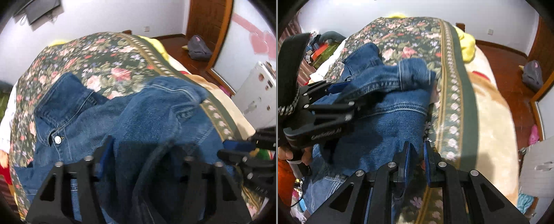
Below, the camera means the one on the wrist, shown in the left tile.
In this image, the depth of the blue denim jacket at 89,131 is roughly 6.5 inches.
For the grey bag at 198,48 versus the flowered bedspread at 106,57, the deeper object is the grey bag.
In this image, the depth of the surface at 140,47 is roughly 12.3 inches.
